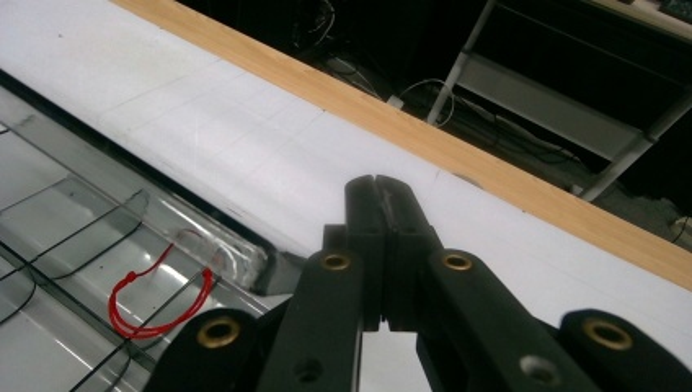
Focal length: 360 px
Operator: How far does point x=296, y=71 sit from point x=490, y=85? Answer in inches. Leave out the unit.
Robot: 50.4
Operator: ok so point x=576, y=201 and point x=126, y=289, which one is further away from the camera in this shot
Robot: point x=576, y=201
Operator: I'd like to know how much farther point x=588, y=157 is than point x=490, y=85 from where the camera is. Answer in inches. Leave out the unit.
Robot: 9.6
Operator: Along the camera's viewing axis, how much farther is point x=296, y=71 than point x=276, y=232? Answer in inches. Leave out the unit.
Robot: 7.4
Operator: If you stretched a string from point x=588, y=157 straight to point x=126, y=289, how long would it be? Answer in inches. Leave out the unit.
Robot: 79.4
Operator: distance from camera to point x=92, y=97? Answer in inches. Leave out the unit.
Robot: 10.8
